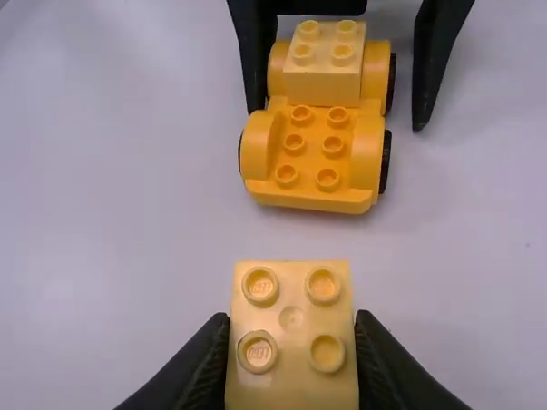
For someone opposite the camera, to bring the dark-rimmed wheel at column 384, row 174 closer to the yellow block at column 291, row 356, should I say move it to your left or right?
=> right
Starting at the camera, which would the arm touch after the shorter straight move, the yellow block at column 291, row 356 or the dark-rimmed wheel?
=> the yellow block
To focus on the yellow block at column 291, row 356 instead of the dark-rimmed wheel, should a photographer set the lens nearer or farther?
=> nearer
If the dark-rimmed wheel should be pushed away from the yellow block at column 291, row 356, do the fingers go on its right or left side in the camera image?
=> left
